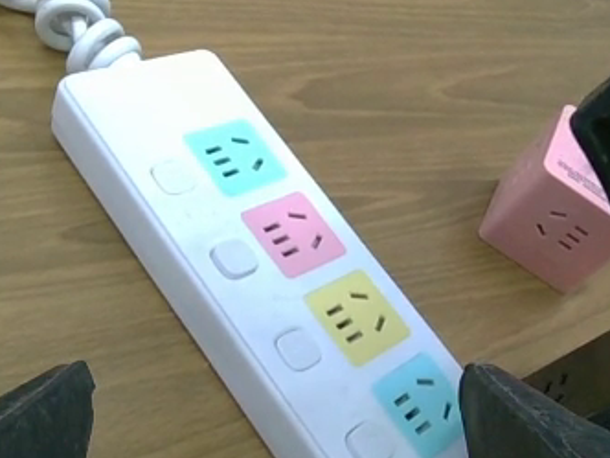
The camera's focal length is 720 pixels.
How far must the end effector move forward until its tips are level with the pink cube @ column 548, row 206? Answer in meters. Answer in a sentence.
=> Looking down the gripper's axis, the fingertips are behind the pink cube @ column 548, row 206 by 0.168 m.
how far is the power strip @ column 236, row 256 off the gripper centerline, left or right? Answer in meters. Answer in a sentence.
=> The off-center distance of the power strip @ column 236, row 256 from the gripper centerline is 0.019 m left.
Would the power strip @ column 236, row 256 remain out ahead of the end effector after it moves 0.22 m forward?
=> no
What direction, left or right, puts the gripper in line with the pink cube @ column 548, row 206? Answer in a sentence.
=> Measured against the claw, the pink cube @ column 548, row 206 lies right.
